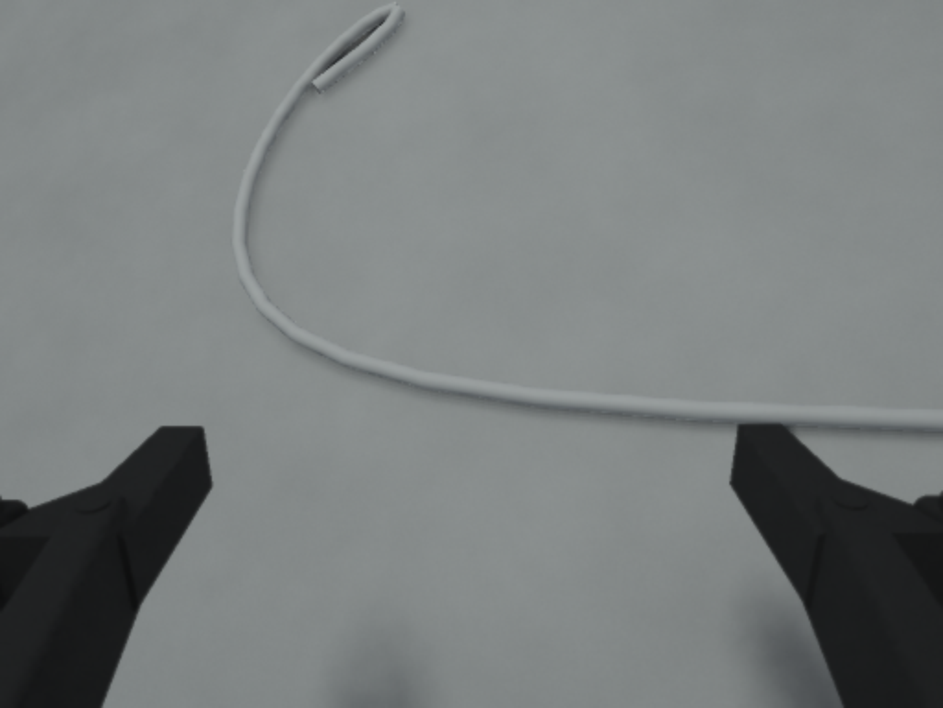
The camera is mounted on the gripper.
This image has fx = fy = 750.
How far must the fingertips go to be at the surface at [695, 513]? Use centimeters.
8.8 centimeters
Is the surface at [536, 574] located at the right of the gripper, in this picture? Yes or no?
yes
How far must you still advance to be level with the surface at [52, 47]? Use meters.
0.276 meters
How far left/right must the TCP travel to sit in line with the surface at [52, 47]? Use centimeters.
left by 20.3 centimeters
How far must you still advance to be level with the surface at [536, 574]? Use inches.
1.8 inches
